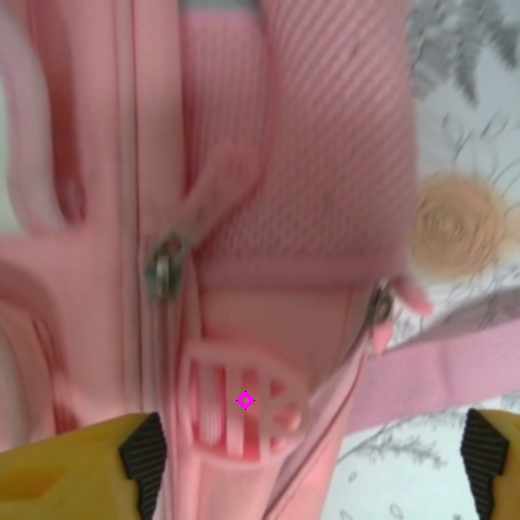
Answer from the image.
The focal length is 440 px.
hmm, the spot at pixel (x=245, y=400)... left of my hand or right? left
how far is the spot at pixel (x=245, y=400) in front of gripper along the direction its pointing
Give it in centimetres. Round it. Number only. 2
